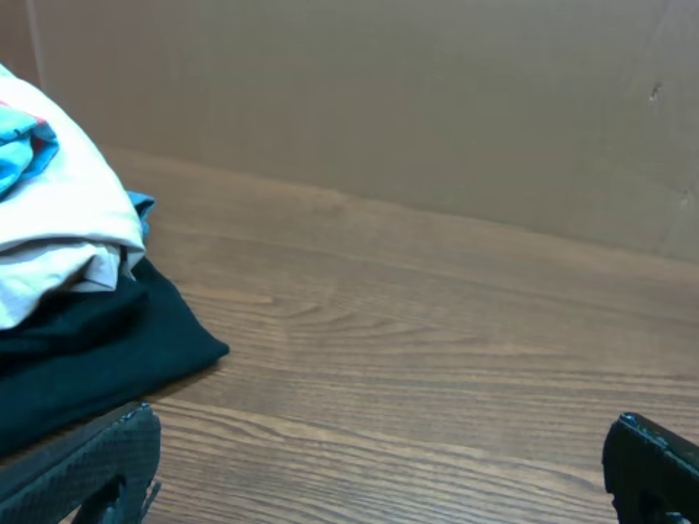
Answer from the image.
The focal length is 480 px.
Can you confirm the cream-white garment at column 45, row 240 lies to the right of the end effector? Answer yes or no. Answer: No.
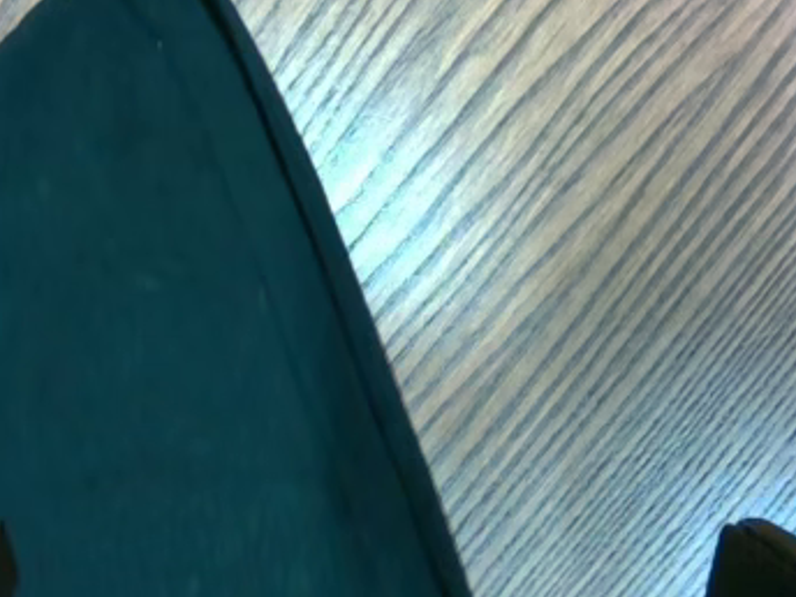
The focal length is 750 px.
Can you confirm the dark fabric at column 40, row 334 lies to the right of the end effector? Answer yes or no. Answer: No.
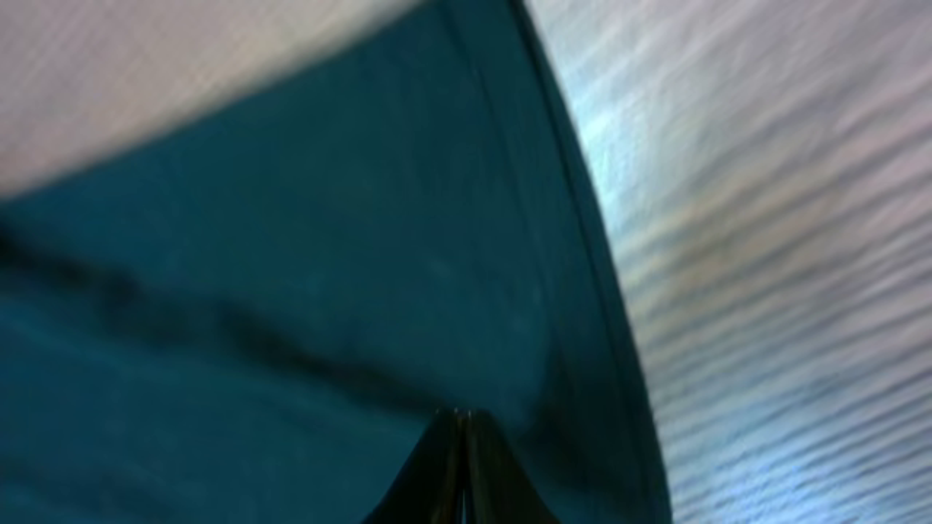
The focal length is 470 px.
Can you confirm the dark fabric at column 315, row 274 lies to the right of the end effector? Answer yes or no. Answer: No.
